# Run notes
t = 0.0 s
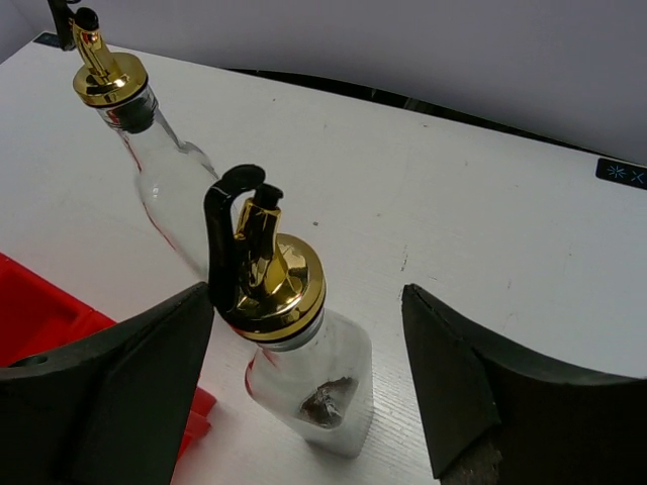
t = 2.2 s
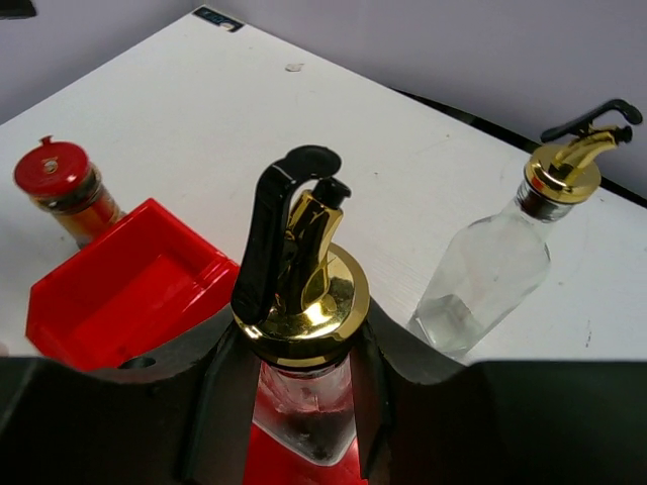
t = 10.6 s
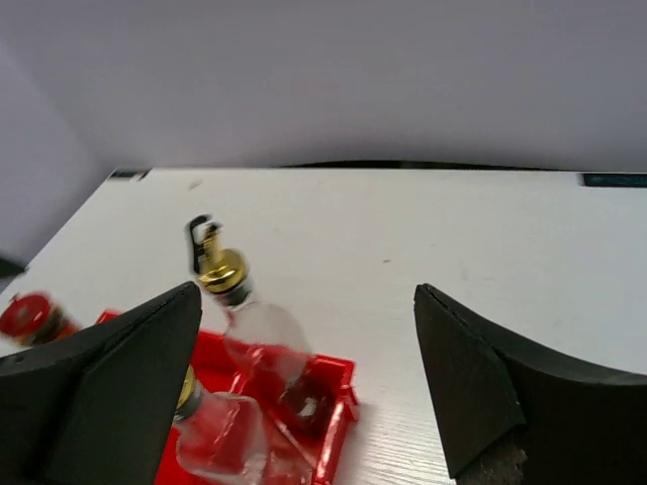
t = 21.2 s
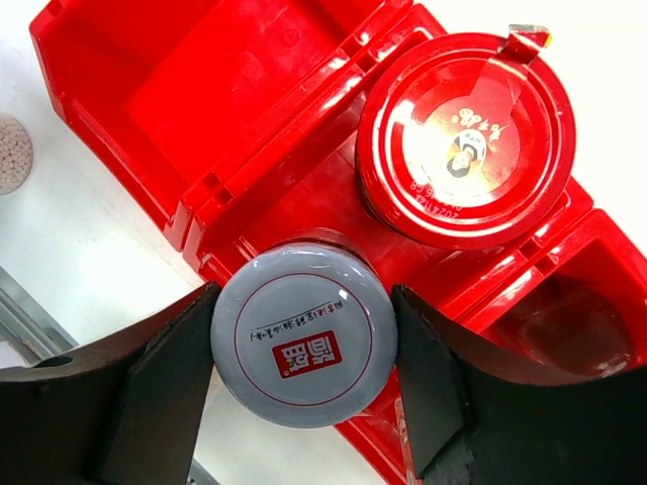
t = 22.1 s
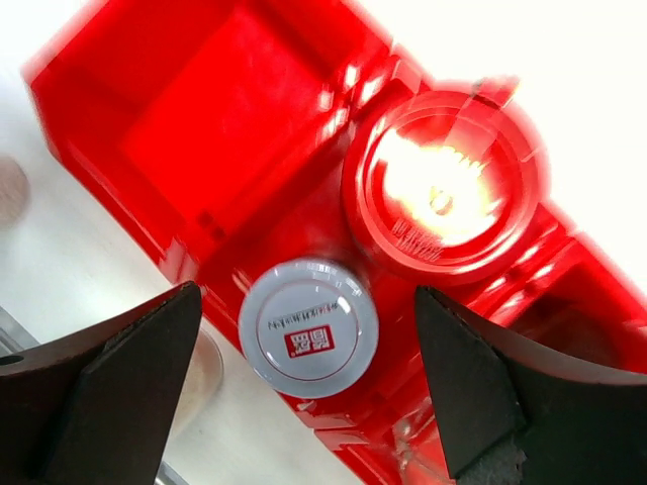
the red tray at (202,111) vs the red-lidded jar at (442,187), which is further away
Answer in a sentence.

The red tray is further.

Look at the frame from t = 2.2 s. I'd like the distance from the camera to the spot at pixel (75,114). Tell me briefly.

Roughly 602 mm.

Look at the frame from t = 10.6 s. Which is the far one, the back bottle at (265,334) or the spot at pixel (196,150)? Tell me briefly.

the spot at pixel (196,150)

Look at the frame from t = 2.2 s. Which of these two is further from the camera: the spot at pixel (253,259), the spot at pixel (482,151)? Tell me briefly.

The spot at pixel (482,151), by depth.

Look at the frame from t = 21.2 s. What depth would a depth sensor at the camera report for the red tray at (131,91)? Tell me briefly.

257 mm.

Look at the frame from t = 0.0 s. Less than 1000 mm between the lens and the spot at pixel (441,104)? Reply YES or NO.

YES

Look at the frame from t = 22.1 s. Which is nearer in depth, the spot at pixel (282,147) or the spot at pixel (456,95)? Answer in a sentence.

The nearer one is the spot at pixel (456,95).

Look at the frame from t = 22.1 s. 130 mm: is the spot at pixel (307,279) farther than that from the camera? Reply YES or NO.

YES

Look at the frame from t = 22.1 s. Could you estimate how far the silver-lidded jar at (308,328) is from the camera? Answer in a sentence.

I'd estimate 168 mm.

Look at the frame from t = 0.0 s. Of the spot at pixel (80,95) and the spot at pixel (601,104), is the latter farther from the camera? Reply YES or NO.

YES

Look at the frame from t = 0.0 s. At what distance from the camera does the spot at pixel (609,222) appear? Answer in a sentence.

The camera is 420 mm from the spot at pixel (609,222).

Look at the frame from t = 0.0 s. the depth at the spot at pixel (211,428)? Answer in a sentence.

It's about 354 mm away.

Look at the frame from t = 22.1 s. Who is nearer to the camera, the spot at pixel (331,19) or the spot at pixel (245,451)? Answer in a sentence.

The nearer one is the spot at pixel (331,19).

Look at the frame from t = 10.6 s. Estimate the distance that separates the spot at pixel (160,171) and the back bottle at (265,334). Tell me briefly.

Straight line: 719 mm.

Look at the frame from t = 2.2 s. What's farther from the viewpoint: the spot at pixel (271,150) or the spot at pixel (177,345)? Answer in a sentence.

The spot at pixel (271,150) lies farther out.

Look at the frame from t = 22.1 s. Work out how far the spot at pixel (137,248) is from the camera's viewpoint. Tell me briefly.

Roughly 275 mm.

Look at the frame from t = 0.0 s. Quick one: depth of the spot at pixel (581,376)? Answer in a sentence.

The depth is 66 mm.

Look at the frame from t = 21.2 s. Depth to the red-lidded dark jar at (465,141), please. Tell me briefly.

Roughly 116 mm.

